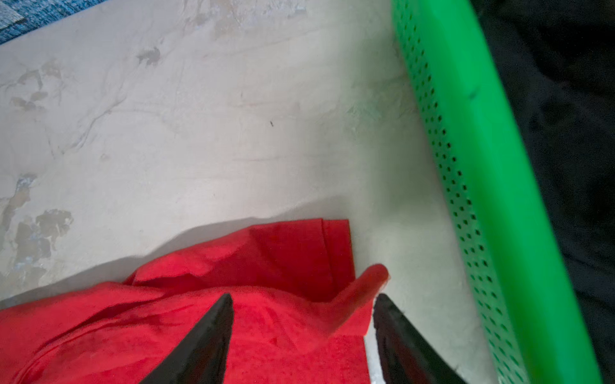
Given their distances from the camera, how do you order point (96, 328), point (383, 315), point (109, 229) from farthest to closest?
point (109, 229) > point (96, 328) > point (383, 315)

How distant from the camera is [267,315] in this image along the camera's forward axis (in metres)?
0.141

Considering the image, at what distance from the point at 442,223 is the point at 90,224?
28.8 cm

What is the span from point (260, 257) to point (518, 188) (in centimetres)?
14.0

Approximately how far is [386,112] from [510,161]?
0.378ft

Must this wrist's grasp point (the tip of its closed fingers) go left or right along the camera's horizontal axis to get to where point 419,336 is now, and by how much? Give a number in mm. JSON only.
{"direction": "right", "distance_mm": 39}

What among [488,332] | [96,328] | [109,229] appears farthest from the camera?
[109,229]

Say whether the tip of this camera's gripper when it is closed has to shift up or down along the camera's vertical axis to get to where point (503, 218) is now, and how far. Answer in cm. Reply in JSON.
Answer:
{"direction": "up", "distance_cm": 4.3}

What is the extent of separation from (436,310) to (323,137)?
14.1 centimetres

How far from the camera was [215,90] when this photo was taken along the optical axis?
0.185 meters

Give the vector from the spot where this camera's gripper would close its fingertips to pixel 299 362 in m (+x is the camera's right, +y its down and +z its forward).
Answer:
(-0.002, 0.066, 0.062)

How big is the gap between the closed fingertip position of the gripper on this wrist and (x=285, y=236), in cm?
6.9

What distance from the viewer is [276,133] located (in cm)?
17.5

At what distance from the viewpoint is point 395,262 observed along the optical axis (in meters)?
0.156

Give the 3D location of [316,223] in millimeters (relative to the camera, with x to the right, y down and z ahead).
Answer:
(9, 23, 159)

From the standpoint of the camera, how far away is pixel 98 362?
0.500ft

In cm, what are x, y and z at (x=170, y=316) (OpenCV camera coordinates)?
(-9.6, 8.5, 15.4)

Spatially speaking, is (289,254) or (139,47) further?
(139,47)

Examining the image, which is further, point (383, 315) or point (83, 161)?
point (83, 161)

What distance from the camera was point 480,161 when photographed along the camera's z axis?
6.3 cm

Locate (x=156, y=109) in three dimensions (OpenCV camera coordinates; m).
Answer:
(-0.130, -0.067, 0.190)

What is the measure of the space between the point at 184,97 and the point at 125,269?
5.76 inches

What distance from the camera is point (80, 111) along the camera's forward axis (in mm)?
200

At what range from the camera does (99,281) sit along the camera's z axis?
0.598ft

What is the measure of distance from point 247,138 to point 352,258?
0.121 meters

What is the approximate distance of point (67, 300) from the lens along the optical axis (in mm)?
165

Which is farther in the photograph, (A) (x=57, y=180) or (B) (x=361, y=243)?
(A) (x=57, y=180)
